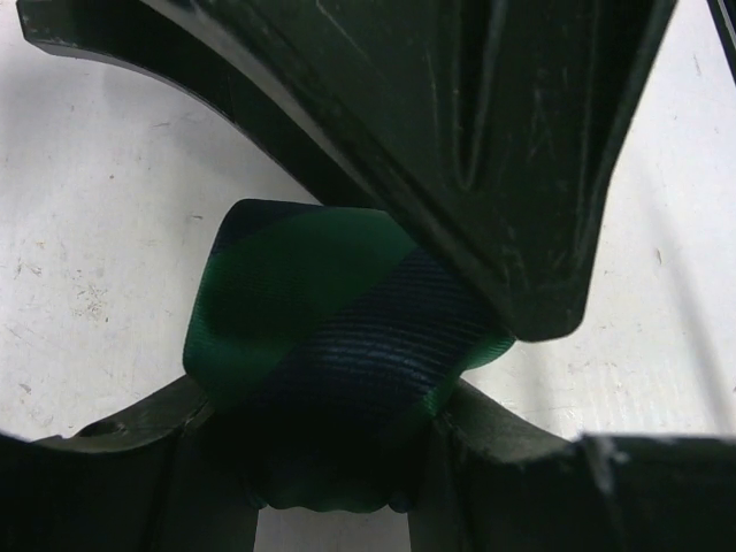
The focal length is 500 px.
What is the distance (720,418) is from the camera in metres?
0.167

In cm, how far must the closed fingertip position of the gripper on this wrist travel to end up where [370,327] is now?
6.4

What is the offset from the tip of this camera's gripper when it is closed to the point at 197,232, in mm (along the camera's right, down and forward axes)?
(-47, -33, 13)

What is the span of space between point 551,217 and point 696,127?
17.7 cm

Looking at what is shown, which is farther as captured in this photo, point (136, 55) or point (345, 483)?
point (136, 55)

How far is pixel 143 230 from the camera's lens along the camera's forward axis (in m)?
0.160

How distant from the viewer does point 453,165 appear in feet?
0.224

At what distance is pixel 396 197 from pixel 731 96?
221mm

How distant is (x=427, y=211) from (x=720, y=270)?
0.168 m

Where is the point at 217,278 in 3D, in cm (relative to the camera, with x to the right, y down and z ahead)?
(-2.7, 0.1, 8.8)

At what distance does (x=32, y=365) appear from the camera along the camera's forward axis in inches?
5.61

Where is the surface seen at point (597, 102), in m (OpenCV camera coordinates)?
(0.032, -0.024, 0.071)

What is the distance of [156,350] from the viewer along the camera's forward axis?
0.149 m

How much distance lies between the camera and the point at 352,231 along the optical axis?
0.095 m

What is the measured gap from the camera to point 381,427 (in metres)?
0.076

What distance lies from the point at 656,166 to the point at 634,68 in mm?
150

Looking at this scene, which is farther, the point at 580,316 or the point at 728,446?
the point at 580,316

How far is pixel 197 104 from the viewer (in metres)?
0.178

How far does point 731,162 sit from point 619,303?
0.085 metres

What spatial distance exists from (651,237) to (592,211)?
0.129 meters

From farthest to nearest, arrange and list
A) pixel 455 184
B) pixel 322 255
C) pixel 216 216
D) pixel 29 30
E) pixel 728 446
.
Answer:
pixel 216 216 → pixel 29 30 → pixel 322 255 → pixel 455 184 → pixel 728 446

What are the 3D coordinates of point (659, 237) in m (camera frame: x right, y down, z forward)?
(0.108, -0.014, 0.186)

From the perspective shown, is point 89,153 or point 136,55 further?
point 89,153

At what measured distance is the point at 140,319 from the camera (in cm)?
15.1

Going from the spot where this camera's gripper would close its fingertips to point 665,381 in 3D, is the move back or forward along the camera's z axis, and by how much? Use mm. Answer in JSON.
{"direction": "forward", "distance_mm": 19}

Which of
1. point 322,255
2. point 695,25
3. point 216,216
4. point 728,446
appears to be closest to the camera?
point 728,446

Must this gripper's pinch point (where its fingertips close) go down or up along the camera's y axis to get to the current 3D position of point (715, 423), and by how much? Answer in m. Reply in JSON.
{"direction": "down", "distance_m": 0.030}
